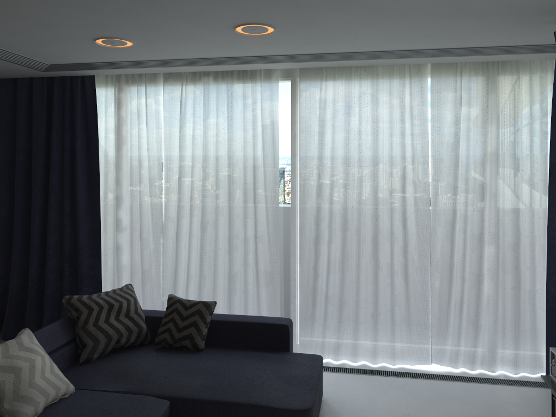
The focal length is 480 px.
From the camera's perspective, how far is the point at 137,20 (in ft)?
9.05

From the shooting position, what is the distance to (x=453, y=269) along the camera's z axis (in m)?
4.05

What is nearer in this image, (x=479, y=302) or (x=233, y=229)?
(x=479, y=302)

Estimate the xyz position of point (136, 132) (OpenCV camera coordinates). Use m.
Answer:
(-1.35, -0.73, 4.54)

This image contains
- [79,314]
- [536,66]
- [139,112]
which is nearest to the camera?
[79,314]

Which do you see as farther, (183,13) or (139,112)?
(139,112)

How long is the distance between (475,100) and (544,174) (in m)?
0.81

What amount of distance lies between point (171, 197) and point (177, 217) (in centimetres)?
21

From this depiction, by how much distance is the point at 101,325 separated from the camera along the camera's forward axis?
3.56 meters

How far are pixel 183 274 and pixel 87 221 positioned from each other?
1.05 m

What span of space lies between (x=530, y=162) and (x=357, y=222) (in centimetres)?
147

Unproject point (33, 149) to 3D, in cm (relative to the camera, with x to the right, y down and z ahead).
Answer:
(-235, -57, 459)

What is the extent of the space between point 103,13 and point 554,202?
3.59 metres

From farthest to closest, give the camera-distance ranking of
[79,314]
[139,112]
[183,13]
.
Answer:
[139,112], [79,314], [183,13]

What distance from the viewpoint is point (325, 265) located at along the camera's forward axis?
4.27 meters

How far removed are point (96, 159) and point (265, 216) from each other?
170 centimetres

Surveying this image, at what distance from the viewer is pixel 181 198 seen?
444 centimetres

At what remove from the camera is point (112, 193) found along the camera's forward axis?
183 inches

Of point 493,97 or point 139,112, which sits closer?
point 493,97

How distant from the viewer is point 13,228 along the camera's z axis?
469 cm

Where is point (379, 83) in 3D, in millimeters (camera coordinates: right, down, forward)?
(860, -1059, 4017)

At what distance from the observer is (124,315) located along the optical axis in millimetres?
3712

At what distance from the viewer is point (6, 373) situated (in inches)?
105
